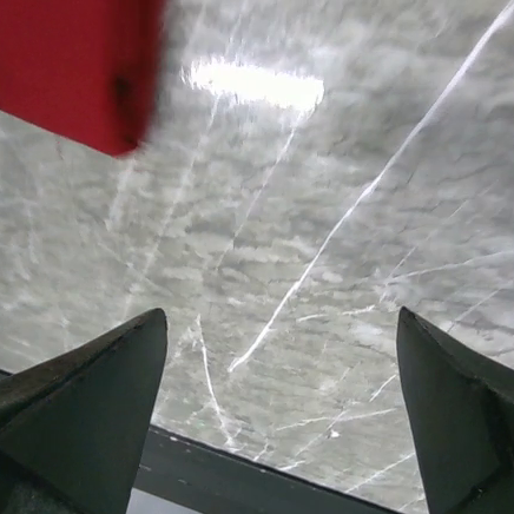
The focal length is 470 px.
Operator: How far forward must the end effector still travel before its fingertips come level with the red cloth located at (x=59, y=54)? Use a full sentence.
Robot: The axial distance from the jaws to the red cloth is 0.113 m.
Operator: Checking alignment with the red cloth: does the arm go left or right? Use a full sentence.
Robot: Relative to the end effector, the red cloth falls on the left.
